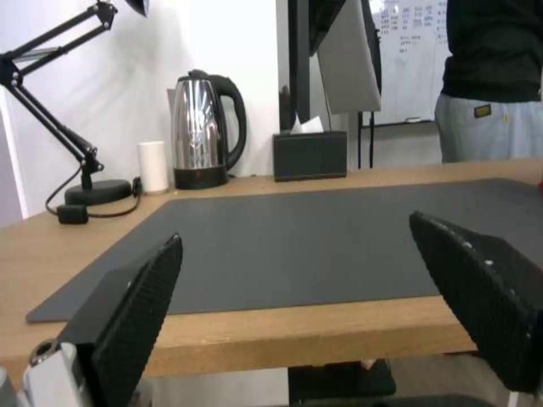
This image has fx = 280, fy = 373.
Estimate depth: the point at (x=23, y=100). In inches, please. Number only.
24.2
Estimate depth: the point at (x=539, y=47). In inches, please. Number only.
36.9
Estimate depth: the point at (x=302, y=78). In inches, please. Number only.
36.1
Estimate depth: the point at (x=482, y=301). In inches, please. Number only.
3.2
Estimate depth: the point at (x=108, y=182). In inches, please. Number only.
28.4
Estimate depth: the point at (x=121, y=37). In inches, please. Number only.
31.3
